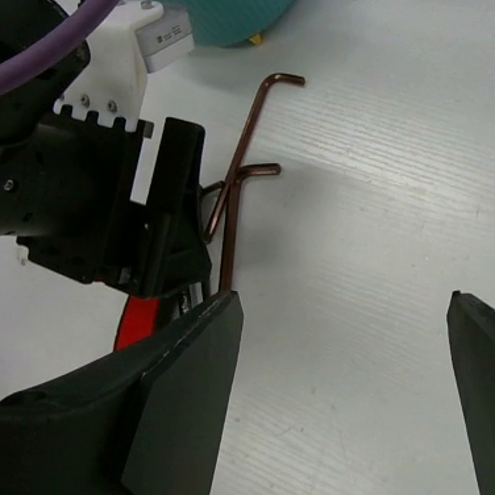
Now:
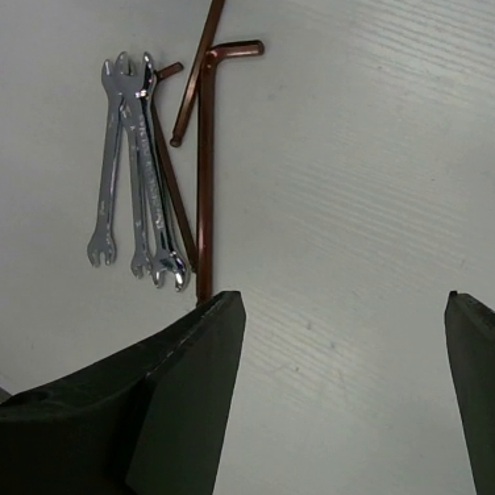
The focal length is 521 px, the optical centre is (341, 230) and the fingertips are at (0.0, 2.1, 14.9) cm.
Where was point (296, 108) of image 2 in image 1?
[304, 213]
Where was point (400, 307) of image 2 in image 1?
[390, 371]
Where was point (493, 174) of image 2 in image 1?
[459, 259]
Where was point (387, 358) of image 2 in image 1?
[380, 416]
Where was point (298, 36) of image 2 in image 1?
[307, 159]
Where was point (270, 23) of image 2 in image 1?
[286, 150]
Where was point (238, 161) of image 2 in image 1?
[256, 253]
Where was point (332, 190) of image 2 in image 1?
[332, 275]
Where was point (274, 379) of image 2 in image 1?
[282, 440]
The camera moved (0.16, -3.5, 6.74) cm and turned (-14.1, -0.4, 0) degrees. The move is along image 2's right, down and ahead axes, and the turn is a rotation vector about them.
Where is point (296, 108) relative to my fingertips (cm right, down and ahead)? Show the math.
In image 1: (304, 213)
Lens distortion: small
With the camera's turn undone = (304, 213) rotated by (14.1, 0.4, 0) degrees = (306, 81)
Disparity in y = 81 - 108 = -27 px
Pixels from centre = 81 - 230 = -149 px
Depth = (focal length * move down - pixels from centre * move ahead) / disparity = (521 * (-3.5) - (-149) * 6.74) / (-27) = (-1823.5 - (-1004.26)) / (-27) = -819.24 / (-27) = 30.3 cm
Right of the camera = (x - centre x) * depth / focal length = (296 - 341) * 30.3 / 521 = -2.6 cm
Down from the camera = (y - centre y) * depth / focal length = (108 - 230) * 30.3 / 521 = -7.1 cm
Offset = (right, down, depth) - fingertips = (-2.6, -7.1, 30.3) - (0.0, 2.1, 14.9) = (-2.6, -9.2, 15.4) cm
Between the fingers? no
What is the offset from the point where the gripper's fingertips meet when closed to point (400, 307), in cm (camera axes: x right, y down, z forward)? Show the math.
In image 1: (390, 371)
Lens distortion: small
With the camera's turn undone = (390, 371) rotated by (14.1, 0.4, 0) degrees = (392, 240)
Disparity in y = 240 - 307 = -67 px
Pixels from centre = 240 - 230 = 10 px
Depth = (focal length * move down - pixels from centre * move ahead) / disparity = (521 * (-3.5) - 10 * 6.74) / (-67) = (-1823.5 - 67.4) / (-67) = -1890.9 / (-67) = 28.2 cm
Right of the camera = (x - centre x) * depth / focal length = (400 - 341) * 28.2 / 521 = 3.2 cm
Down from the camera = (y - centre y) * depth / focal length = (307 - 230) * 28.2 / 521 = 4.2 cm
Offset = (right, down, depth) - fingertips = (3.2, 4.2, 28.2) - (0.0, 2.1, 14.9) = (3.2, 2.1, 13.3) cm
Between the fingers? no
